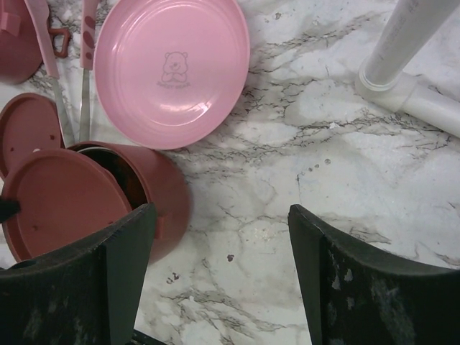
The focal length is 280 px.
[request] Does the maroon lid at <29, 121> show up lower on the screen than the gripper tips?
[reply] no
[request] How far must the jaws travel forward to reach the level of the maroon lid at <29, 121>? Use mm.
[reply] 247 mm
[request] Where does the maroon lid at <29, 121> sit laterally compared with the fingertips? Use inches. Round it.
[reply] 12 in to the left
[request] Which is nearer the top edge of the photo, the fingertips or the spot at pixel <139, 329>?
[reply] the fingertips
